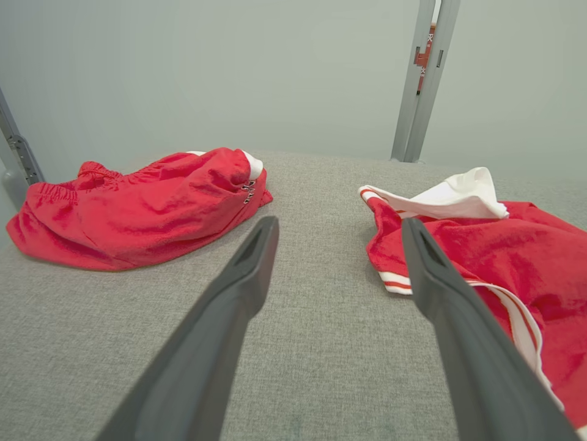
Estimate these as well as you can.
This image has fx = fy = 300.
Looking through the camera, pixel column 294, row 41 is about 62.5 cm away.
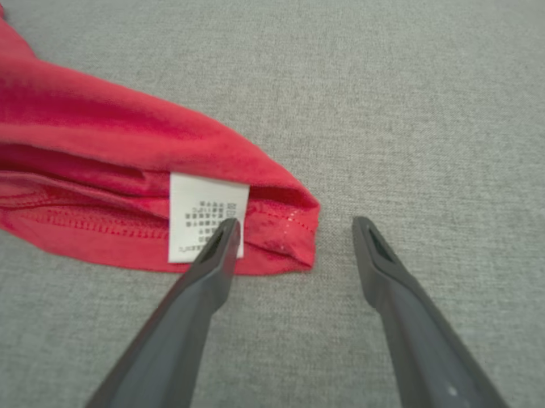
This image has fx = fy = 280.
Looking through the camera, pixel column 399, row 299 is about 7.1 cm away.
